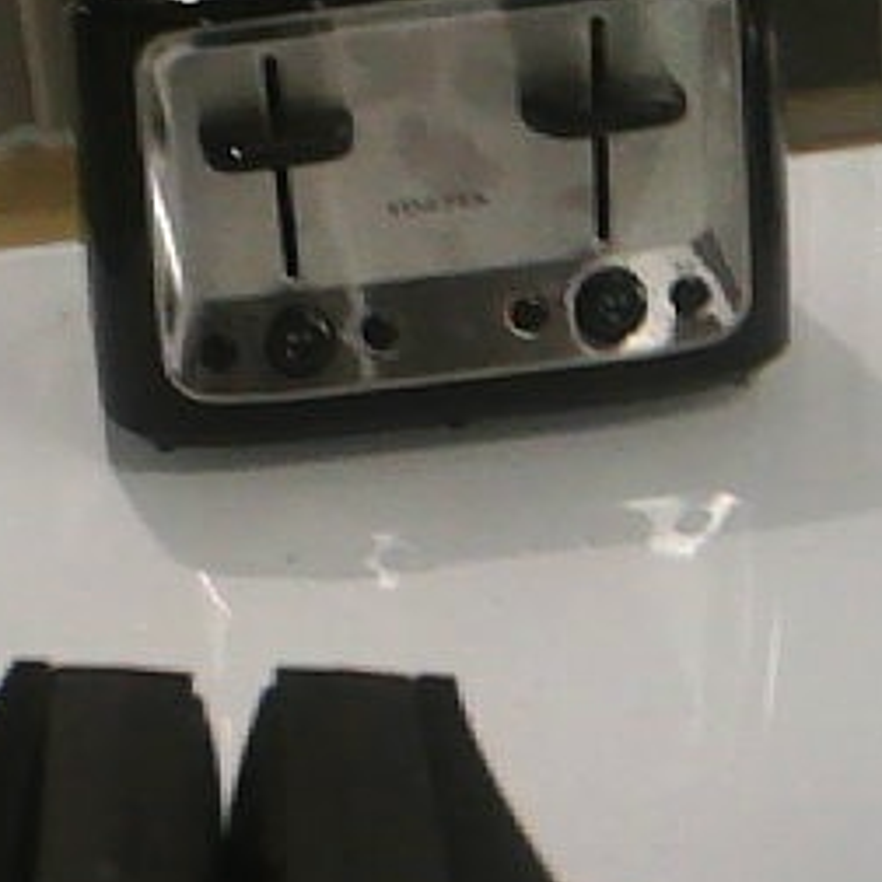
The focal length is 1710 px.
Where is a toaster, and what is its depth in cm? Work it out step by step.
Position in the image: (428, 145)
Edges: (83, 181), (774, 118)
Span in pixels = √((774 - 83)² + (181 - 118)²) = 694 px
True span ≈ 24.5 cm
Depth = focal length × true span / span in pixels = 1710 × 24.5 / 694 = 60.4 cm
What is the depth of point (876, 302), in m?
0.730
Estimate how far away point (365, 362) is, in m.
0.630
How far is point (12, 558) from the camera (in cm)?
59.9
